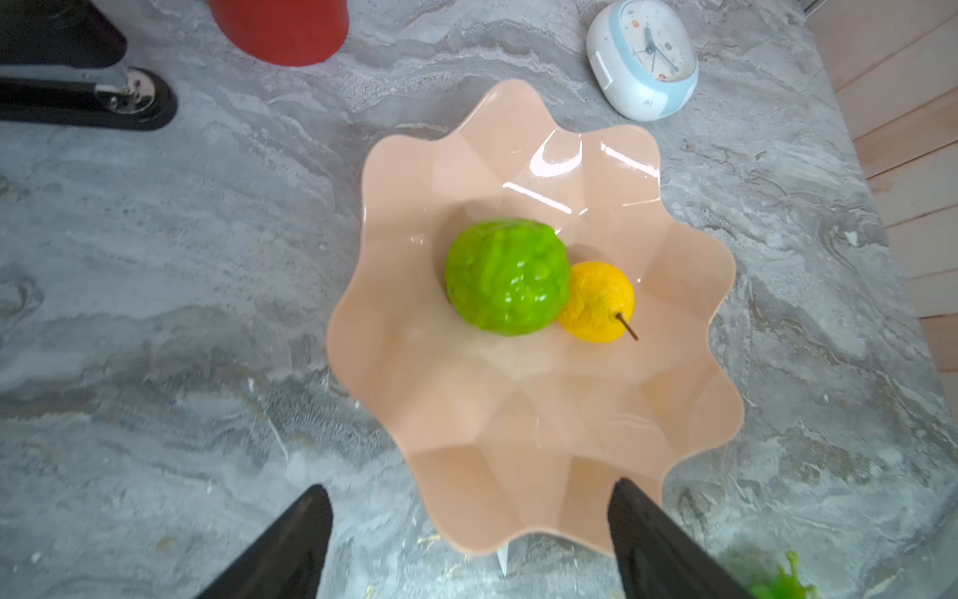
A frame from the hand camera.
Q1. Which has less clearance from the photo's bottom edge, the white clock or the bumpy lime-green ball?
A1. the bumpy lime-green ball

Q2. Suppose the picture is drawn on a screen starting at its bottom row. Which shows up first, the white clock or the bumpy lime-green ball?
A2. the bumpy lime-green ball

Q3. If this photo were printed mirror-reversed across a two-page spread, which page would the white clock be on, left or right?
A3. left

